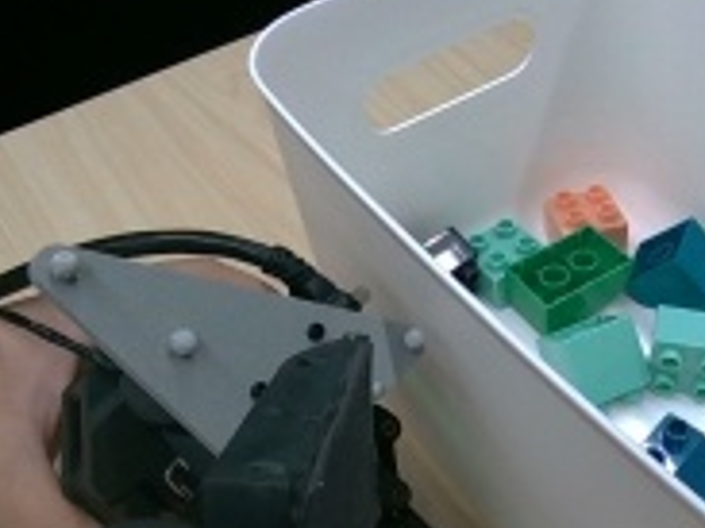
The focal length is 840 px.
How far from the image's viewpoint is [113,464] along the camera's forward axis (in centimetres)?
22.6

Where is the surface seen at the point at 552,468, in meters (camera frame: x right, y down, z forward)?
(0.050, 0.051, 0.201)

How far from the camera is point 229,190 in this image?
1.569 ft

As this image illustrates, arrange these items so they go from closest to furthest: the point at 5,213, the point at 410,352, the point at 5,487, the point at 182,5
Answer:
the point at 410,352 → the point at 5,487 → the point at 5,213 → the point at 182,5

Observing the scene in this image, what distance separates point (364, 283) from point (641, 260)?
155 millimetres

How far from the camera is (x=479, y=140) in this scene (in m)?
0.37

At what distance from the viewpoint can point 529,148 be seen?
389mm

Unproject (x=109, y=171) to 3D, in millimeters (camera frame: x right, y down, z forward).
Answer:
(-133, -51, 507)

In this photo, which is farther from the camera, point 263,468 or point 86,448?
point 86,448

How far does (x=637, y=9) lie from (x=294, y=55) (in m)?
0.15

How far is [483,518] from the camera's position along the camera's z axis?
0.31 meters

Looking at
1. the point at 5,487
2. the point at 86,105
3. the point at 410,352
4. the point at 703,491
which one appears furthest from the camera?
the point at 86,105

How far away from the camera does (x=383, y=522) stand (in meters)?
0.28

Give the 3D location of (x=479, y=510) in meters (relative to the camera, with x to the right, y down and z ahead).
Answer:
(0.047, 0.091, 0.299)

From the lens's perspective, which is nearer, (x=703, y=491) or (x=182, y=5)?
(x=703, y=491)

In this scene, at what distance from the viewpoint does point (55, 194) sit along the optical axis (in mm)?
499

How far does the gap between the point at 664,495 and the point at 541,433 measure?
0.148ft

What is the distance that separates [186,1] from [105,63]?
12.6cm

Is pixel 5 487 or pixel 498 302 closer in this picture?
pixel 5 487

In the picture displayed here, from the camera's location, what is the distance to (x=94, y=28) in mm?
1092

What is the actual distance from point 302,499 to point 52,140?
0.51 m

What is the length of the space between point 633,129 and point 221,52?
306 millimetres

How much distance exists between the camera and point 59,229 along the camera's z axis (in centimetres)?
47.7
